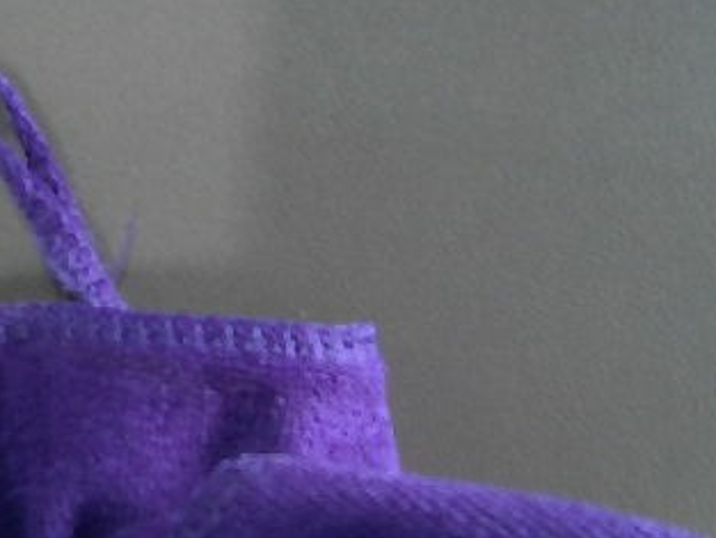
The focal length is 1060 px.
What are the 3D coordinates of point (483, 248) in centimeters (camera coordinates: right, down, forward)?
(2.0, -0.3, 17.6)

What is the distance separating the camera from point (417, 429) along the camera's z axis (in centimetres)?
17.5

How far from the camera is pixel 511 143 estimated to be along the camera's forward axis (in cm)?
17.6

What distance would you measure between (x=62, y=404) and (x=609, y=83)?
3.99 inches

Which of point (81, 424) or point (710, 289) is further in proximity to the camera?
point (710, 289)

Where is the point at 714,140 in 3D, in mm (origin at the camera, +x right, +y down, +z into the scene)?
(58, -21, 179)

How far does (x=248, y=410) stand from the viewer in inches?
6.32

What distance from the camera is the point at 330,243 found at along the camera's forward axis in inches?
6.84

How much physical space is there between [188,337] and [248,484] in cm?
2.8

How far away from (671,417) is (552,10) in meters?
0.069

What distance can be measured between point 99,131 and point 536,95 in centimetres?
7.1

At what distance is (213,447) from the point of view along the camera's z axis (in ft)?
0.525

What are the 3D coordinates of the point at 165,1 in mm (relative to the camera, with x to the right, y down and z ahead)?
(-31, -44, 171)

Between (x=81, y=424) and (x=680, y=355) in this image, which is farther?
(x=680, y=355)

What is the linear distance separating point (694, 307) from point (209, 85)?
0.087 m

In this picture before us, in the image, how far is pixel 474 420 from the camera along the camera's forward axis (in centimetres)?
17.6

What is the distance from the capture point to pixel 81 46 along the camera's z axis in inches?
6.70

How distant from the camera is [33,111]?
0.557ft

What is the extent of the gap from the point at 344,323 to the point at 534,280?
3.2 centimetres

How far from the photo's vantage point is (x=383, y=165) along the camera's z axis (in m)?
0.174
